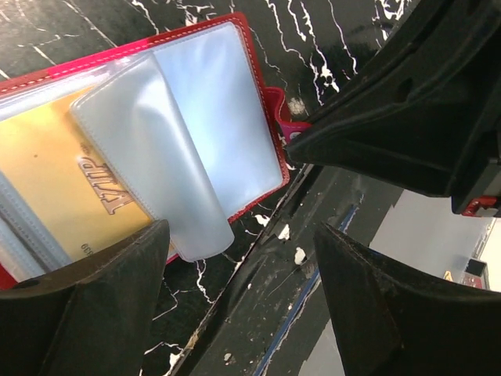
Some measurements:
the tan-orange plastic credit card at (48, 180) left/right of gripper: left
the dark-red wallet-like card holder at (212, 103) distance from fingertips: 63mm
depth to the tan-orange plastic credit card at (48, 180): 116mm
